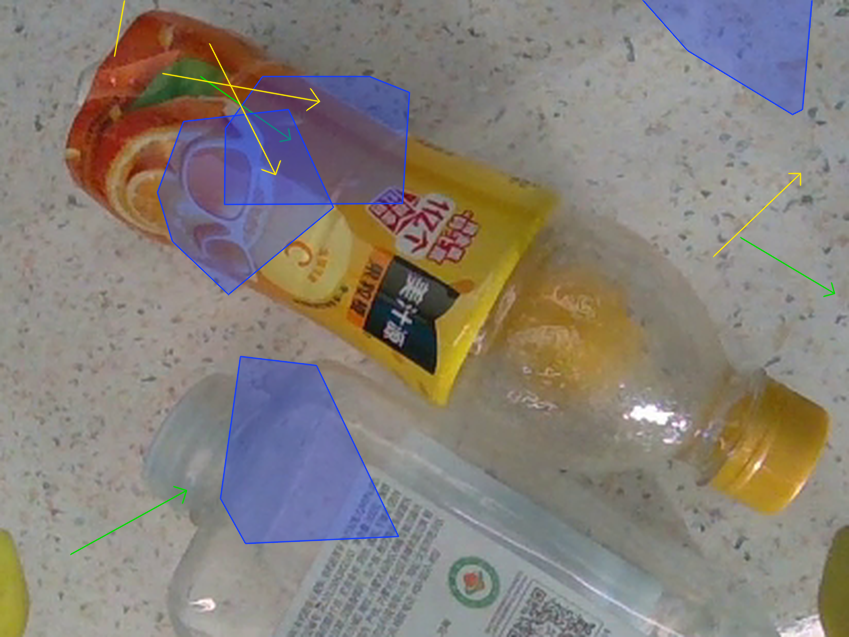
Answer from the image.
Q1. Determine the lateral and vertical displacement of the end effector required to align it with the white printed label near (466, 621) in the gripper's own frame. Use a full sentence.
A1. For the TCP to aim directly at the white printed label near (466, 621), the required in-plane correction is 1.2 cm to the right and 8.7 cm down.

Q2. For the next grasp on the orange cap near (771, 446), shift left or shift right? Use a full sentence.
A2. In this image, the orange cap near (771, 446) sits on the gripper's right.

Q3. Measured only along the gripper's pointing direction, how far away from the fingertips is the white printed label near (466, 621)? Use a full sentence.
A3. Along the tool axis, the white printed label near (466, 621) sits beyond the tool tip by 6.5 cm.

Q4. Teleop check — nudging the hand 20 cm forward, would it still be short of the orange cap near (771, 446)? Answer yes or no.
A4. No.

